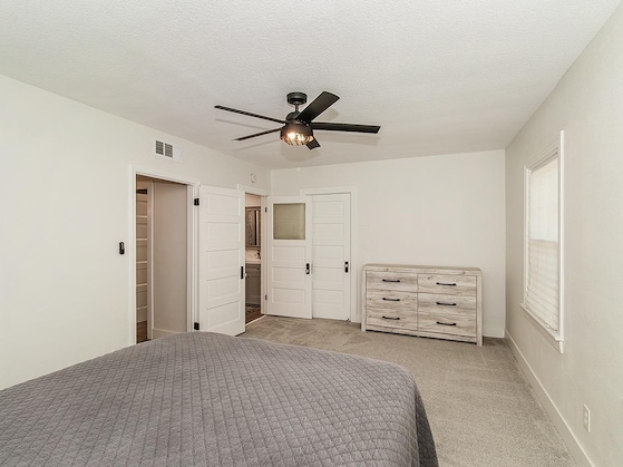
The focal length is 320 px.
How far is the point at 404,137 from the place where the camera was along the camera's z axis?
3812 mm

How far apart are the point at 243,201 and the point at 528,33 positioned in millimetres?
3762

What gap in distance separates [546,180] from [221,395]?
9.98 ft

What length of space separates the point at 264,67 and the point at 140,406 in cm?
207

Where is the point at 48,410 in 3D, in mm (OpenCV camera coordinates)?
(-1083, 729, 1295)

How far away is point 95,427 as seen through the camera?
119 centimetres

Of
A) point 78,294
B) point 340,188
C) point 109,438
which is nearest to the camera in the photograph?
point 109,438

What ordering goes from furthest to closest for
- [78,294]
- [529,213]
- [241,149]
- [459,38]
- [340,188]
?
1. [340,188]
2. [241,149]
3. [529,213]
4. [78,294]
5. [459,38]

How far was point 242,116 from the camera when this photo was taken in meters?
3.02

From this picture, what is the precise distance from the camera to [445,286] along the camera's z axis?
430 cm

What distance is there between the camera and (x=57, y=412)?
1.28 m

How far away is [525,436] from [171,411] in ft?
8.04

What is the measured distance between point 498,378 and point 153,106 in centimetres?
420

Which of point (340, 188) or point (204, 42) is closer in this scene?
point (204, 42)

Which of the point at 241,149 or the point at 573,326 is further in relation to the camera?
the point at 241,149

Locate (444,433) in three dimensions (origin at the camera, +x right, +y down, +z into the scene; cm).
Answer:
(97, 146, 234)

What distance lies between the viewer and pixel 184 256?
4.22 m

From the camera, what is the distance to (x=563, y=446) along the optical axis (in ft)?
7.21

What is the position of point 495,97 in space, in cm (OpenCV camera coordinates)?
(154, -114, 268)

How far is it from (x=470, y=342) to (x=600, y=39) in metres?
3.53

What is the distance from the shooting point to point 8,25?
1.70 meters

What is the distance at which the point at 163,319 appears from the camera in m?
4.39

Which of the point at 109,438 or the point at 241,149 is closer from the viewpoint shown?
the point at 109,438
